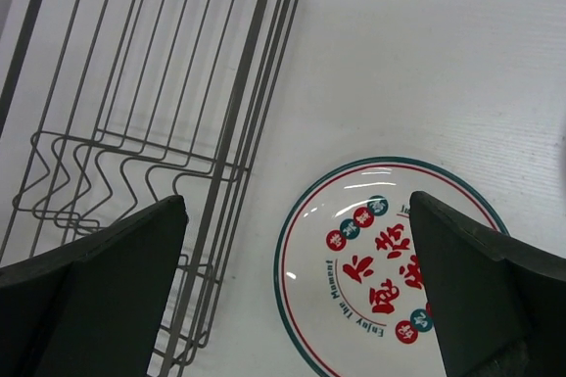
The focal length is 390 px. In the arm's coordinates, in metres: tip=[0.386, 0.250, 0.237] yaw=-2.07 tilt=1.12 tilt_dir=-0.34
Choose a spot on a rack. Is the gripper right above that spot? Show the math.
Rack: at (143, 90)
Going straight down, the gripper lands at: (380, 220)
Offset right in the picture ≈ -0.265 m
Offset up in the picture ≈ 0.155 m
Picture right, in the arm's axes = (cos(yaw), sin(yaw)) = (cos(-2.07), sin(-2.07)) = (-0.479, -0.878)
Picture up, in the arm's axes = (-sin(yaw), cos(yaw)) = (0.878, -0.479)
Move = offset right × picture right + offset up × picture up = -0.265 × (-0.479, -0.878) + 0.155 × (0.878, -0.479) = (0.263, 0.158) m
Goal = tip + move = (0.386, 0.250) + (0.263, 0.158) = (0.649, 0.408) m
Length of the move = √(0.263² + 0.158²) = 0.307 m
Lined up (within 0.02 m)? 0.307 ≥ 0.02, so no
